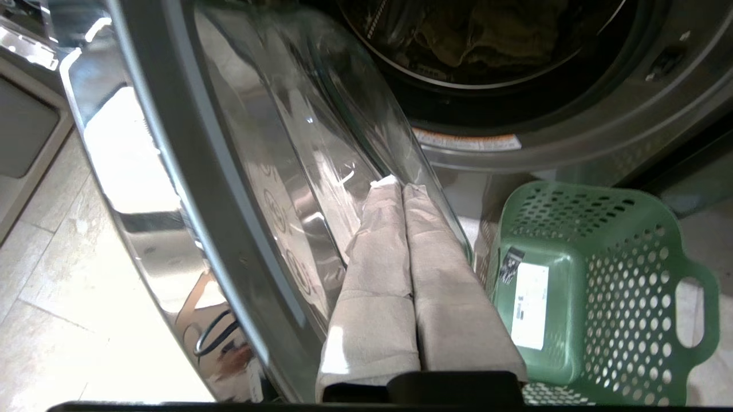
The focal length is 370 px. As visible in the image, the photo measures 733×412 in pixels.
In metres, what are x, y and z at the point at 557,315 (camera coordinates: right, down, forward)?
(0.439, 0.240, 0.835)

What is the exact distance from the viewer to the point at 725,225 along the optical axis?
558 mm

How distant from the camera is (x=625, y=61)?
1.361 feet

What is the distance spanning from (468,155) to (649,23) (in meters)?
0.318

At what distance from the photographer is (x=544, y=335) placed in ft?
2.708

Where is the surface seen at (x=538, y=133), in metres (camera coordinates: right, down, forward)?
(0.265, -0.116, 0.561)

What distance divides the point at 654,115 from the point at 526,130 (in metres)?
0.163

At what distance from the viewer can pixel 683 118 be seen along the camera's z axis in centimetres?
41.8

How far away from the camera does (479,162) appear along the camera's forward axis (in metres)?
0.657

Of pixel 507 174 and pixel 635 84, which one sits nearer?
pixel 635 84

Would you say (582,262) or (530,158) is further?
(582,262)

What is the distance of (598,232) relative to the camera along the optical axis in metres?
0.753

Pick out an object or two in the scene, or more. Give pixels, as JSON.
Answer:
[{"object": "open door", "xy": [240, 171]}]

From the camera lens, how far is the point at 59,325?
1.032 meters

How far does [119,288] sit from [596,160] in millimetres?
1190

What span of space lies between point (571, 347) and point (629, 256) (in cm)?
24.8

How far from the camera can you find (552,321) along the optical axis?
0.832 meters

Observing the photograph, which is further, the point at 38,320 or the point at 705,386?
the point at 38,320
